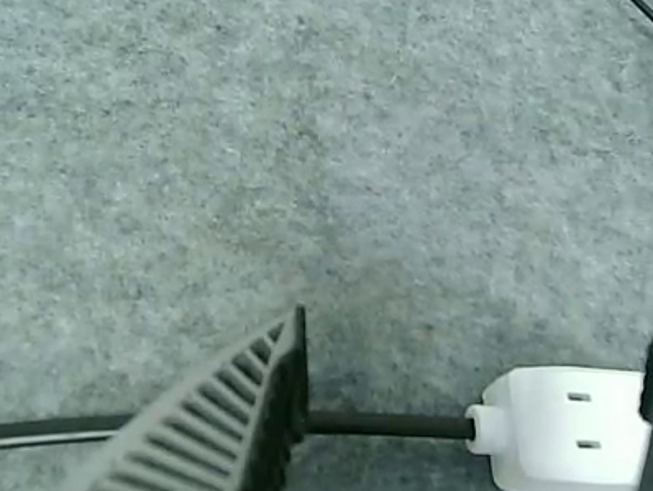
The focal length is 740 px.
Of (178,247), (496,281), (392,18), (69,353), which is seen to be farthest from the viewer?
(392,18)

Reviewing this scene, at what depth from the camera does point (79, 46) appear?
0.234 metres

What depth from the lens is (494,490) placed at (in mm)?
197

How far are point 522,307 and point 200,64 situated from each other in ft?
0.425

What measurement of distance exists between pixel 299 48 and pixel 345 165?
2.00 inches

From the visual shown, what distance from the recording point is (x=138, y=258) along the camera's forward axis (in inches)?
8.02

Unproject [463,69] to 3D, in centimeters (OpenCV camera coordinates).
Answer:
(5.2, -6.7, 27.5)

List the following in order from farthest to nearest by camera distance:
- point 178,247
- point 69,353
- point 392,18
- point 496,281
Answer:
point 392,18, point 496,281, point 178,247, point 69,353

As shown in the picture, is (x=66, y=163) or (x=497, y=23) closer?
(x=66, y=163)

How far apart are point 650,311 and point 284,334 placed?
16.6 centimetres

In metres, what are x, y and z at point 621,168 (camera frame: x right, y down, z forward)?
(0.111, -0.029, 0.269)

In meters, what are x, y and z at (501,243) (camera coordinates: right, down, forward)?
(0.057, 0.000, 0.237)

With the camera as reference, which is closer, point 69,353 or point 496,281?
point 69,353

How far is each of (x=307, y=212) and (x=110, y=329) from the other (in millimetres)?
65

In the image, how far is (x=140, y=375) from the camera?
0.189m

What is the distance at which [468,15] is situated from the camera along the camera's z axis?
29.2 cm

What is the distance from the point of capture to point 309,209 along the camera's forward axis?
0.737 ft

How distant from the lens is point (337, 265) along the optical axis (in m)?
0.217

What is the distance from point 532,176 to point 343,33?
0.086 metres

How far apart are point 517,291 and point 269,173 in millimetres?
86

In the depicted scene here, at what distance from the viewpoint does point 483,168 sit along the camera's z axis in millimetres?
252

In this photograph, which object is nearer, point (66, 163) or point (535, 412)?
point (535, 412)

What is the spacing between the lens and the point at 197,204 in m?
0.216
